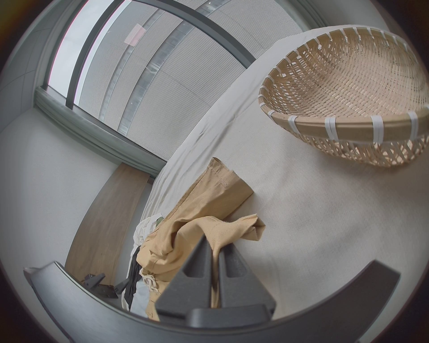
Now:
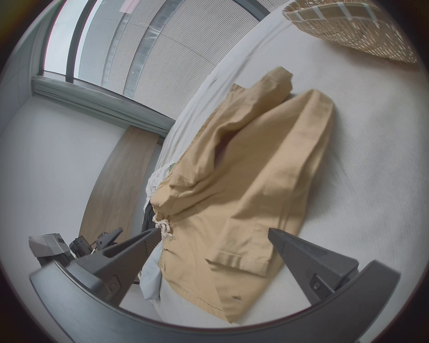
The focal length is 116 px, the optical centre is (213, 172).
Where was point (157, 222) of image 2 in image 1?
[143, 276]
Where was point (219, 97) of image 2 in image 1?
[202, 163]
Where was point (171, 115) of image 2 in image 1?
[163, 155]
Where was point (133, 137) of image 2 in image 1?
[124, 174]
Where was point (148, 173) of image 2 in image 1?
[136, 213]
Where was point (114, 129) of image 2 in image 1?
[106, 164]
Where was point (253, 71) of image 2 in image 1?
[232, 145]
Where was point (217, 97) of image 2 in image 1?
[200, 162]
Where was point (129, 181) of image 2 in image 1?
[117, 221]
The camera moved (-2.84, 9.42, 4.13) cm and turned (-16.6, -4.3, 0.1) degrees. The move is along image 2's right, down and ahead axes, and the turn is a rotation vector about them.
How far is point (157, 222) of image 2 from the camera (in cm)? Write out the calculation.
Same point in image 1: (143, 276)
Lens distortion: too large to triangulate
Depth ≈ 31.4 cm
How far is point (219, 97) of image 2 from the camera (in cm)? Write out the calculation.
Same point in image 1: (202, 163)
Lens distortion: too large to triangulate
Depth ≈ 32.2 cm
